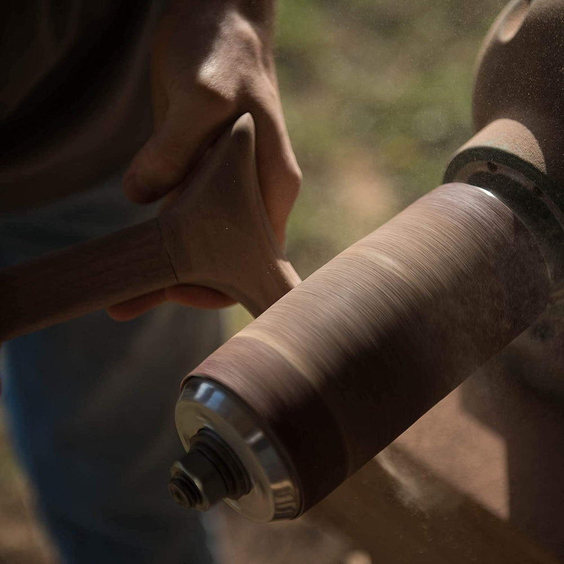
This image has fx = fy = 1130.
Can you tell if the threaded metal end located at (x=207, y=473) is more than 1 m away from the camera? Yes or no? no
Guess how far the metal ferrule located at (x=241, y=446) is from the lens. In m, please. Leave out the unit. 0.506
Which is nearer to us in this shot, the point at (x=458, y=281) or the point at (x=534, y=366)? point at (x=458, y=281)
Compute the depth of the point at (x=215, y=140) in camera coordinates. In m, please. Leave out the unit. 0.673
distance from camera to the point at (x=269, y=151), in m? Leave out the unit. 0.678
